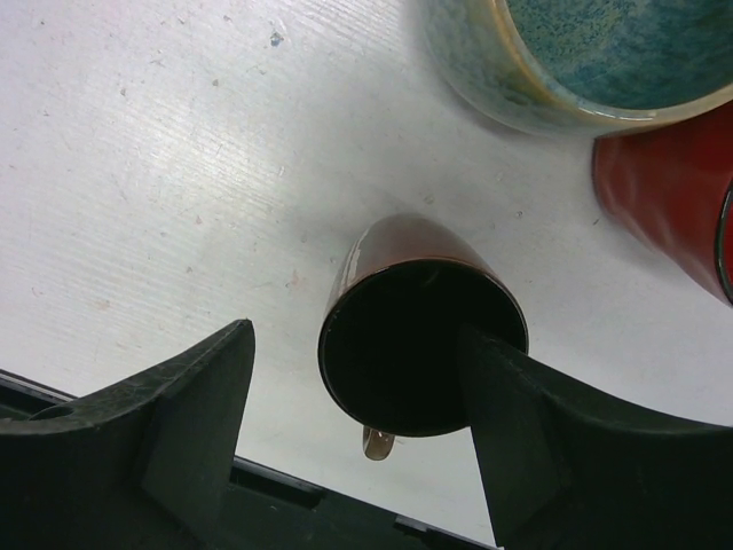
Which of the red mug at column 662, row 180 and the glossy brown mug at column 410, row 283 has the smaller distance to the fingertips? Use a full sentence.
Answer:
For the red mug at column 662, row 180 versus the glossy brown mug at column 410, row 283, the item nearer the tool tip is the glossy brown mug.
